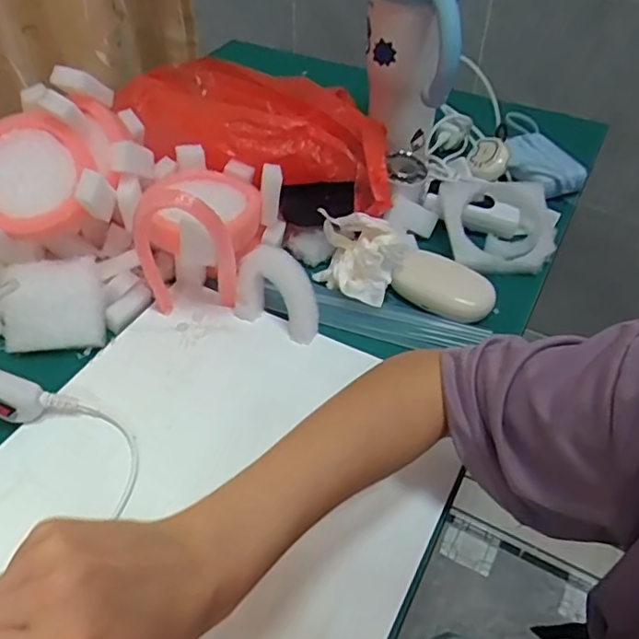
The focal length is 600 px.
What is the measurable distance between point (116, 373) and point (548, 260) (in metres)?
0.408

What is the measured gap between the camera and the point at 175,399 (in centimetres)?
46.1

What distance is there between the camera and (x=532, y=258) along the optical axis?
56.7 centimetres

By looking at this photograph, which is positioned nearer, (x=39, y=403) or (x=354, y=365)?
(x=39, y=403)

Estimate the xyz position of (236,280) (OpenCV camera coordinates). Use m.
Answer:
(-0.070, -0.033, 0.506)

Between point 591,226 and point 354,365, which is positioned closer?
point 354,365

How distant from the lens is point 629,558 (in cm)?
31.2

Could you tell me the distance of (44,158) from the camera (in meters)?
0.484

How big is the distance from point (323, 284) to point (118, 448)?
235 millimetres

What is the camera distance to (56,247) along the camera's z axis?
55.6 centimetres

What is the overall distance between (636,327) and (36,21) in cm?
78.0

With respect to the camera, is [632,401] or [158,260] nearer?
[632,401]

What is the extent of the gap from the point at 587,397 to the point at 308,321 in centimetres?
25.9

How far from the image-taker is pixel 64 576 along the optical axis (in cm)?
18.0

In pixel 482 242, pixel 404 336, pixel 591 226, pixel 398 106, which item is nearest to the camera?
pixel 404 336

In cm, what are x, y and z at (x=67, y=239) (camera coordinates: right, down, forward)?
(-23.2, -7.3, 55.2)

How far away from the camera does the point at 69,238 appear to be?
551mm

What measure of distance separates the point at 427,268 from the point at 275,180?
6.19 inches

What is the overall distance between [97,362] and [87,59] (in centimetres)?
49.6

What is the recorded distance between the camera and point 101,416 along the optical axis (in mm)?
448

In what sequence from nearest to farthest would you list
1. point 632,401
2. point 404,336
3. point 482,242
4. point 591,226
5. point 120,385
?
point 632,401 → point 120,385 → point 404,336 → point 482,242 → point 591,226

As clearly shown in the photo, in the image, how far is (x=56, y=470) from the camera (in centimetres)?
42.4

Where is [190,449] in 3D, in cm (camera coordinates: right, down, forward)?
(-9.5, 9.6, 43.9)
